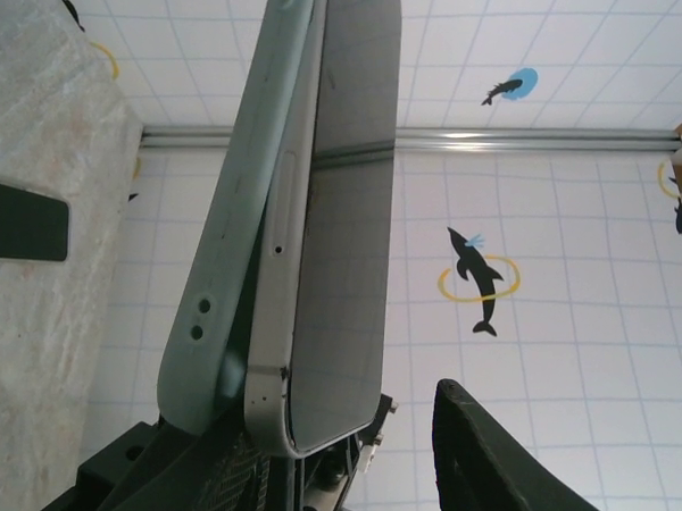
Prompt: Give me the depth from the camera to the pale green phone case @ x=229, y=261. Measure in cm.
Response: 7.7

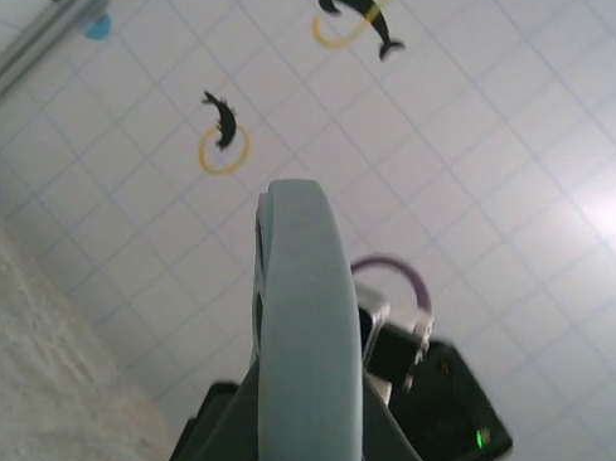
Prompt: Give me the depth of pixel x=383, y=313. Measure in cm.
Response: 20.2

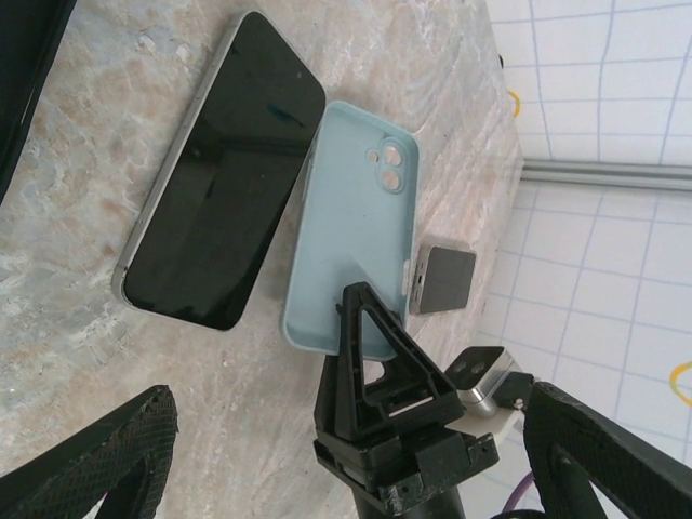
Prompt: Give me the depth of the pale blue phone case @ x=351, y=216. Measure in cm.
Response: 25.7

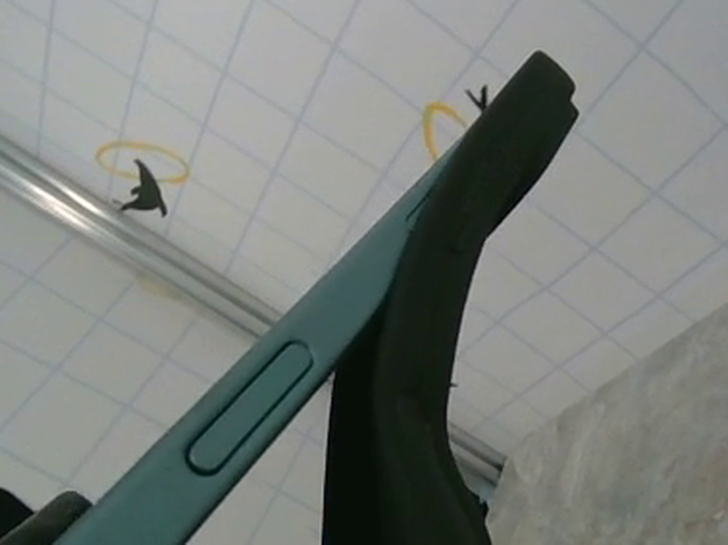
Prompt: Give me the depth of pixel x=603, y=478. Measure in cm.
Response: 59.0

